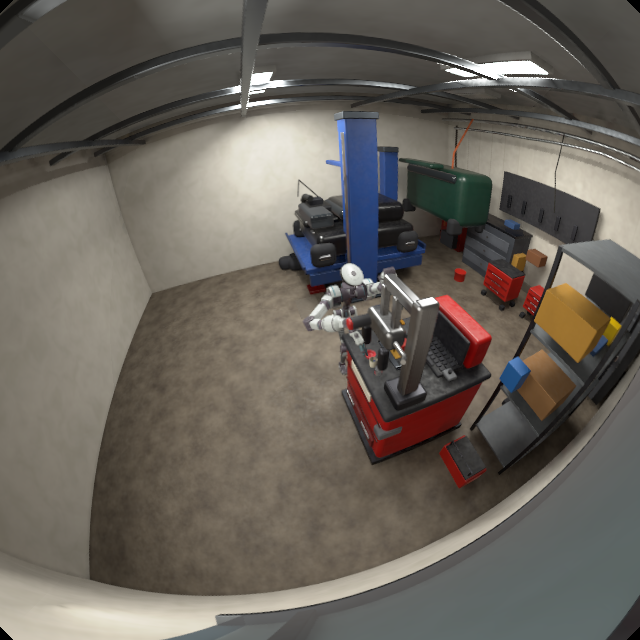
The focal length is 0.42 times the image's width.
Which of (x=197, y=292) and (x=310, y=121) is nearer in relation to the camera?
(x=310, y=121)

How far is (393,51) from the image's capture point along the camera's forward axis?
51.38 inches

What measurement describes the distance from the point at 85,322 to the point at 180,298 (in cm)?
259.4

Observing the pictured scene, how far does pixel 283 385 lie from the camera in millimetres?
3478

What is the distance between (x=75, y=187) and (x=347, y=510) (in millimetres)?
6106

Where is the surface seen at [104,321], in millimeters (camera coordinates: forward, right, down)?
(3623, -3776, 26)

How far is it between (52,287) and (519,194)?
8138 mm

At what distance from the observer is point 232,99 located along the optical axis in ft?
12.334

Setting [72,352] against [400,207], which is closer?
[72,352]

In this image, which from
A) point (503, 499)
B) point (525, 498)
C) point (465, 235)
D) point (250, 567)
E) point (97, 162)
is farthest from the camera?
point (465, 235)

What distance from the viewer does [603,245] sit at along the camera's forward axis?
1.292 metres

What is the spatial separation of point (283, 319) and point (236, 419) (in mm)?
2016

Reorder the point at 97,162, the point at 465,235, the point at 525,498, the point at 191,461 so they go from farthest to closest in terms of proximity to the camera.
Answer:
the point at 465,235, the point at 97,162, the point at 191,461, the point at 525,498

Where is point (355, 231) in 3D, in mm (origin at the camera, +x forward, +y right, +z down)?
(4065, 564, -1405)

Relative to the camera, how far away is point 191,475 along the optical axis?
97.06 inches

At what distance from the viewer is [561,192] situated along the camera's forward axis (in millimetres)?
2952

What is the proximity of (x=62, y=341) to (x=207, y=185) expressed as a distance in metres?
4.198

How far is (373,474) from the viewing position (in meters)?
2.424

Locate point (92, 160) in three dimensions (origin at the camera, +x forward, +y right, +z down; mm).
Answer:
(3202, -4458, -3125)

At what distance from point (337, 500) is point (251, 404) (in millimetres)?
1631

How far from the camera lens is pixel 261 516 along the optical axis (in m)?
2.126

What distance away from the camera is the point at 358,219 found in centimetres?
395.2

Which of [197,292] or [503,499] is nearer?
[503,499]
